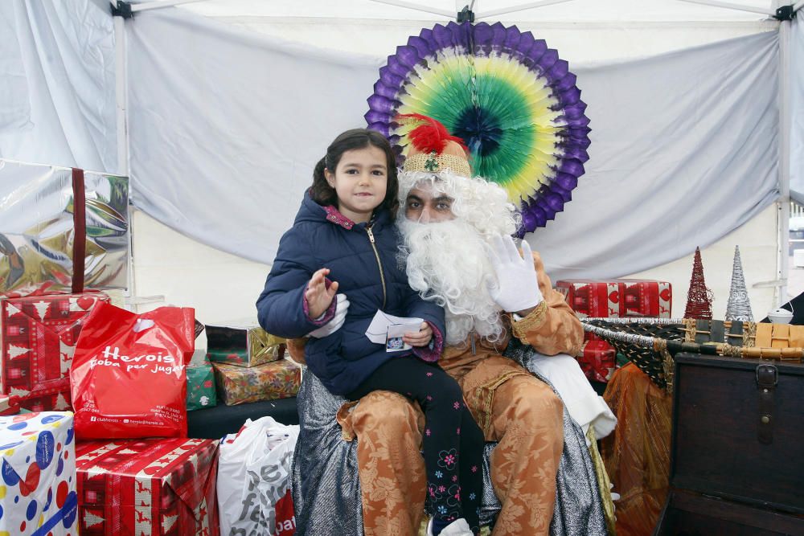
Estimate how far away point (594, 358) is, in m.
2.51
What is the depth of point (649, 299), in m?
2.70
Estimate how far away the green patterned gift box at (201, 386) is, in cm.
227.9
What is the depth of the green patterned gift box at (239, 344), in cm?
242.2
